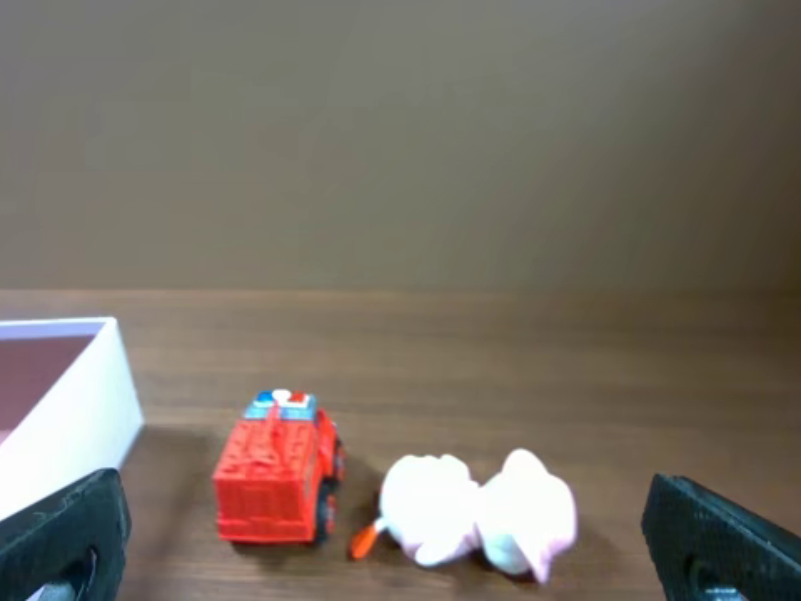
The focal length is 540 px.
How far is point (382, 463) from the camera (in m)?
0.375
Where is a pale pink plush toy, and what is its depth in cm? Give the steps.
Pixel: (448, 516)
Opposite edges: (381, 496), (575, 521)
Size in the image = sqrt((575 - 381)**2 + (521 - 496)**2) = 196 px
Real size ~ 10.5 cm
Depth = focal length * real size / size in the image = 540 * 10.5 / 196 = 28.9 cm
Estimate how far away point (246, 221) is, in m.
0.617
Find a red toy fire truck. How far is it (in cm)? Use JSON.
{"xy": [277, 476], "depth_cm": 27.2}
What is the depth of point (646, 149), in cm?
57.8
